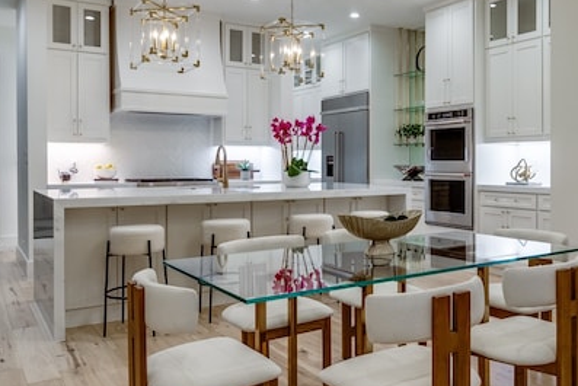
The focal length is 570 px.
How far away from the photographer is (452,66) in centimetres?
593

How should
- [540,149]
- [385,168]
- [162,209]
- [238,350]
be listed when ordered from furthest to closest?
[385,168], [540,149], [162,209], [238,350]

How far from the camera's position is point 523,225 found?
514 centimetres

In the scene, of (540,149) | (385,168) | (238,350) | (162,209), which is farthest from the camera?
(385,168)

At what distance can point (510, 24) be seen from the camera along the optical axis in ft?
17.6

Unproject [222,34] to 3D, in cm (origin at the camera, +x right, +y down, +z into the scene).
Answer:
(-83, -200, 724)

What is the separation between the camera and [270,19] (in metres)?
7.24

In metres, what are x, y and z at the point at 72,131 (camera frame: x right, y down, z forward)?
(-2.29, -0.66, 6.32)

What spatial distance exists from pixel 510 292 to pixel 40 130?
16.6 feet

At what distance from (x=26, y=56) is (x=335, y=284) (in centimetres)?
505

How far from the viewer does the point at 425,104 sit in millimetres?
6303

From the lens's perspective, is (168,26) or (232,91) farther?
(232,91)

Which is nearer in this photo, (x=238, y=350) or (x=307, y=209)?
(x=238, y=350)

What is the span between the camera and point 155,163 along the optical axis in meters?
7.37

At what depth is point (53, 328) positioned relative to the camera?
3802 mm

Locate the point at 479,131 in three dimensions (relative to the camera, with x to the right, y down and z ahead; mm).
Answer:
(1957, -628, 5687)

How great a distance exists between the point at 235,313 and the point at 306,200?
234 centimetres

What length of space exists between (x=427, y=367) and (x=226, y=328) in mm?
2293

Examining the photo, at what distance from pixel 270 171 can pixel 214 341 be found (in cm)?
590

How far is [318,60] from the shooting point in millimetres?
8194

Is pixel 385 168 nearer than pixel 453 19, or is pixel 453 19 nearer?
pixel 453 19

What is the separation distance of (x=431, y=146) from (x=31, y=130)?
4.08 meters

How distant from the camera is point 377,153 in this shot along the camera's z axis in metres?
7.20
